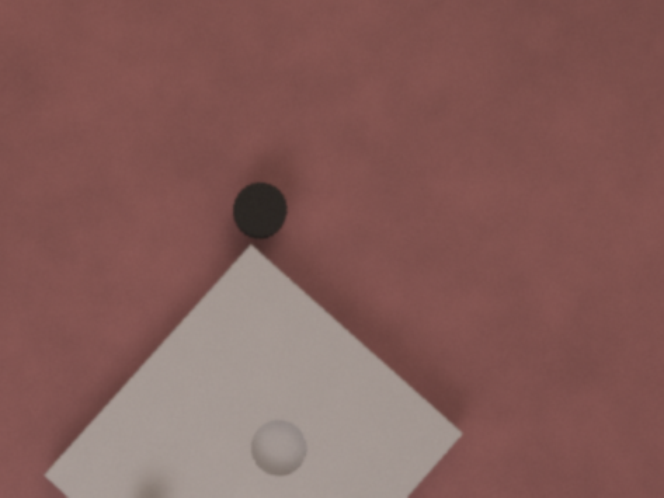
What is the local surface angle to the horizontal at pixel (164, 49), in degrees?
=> 0 degrees
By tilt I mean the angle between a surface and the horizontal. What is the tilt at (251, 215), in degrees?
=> 0 degrees
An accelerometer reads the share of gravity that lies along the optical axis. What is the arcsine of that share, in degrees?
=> 84 degrees
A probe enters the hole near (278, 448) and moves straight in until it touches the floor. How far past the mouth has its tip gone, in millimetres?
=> 6 millimeters
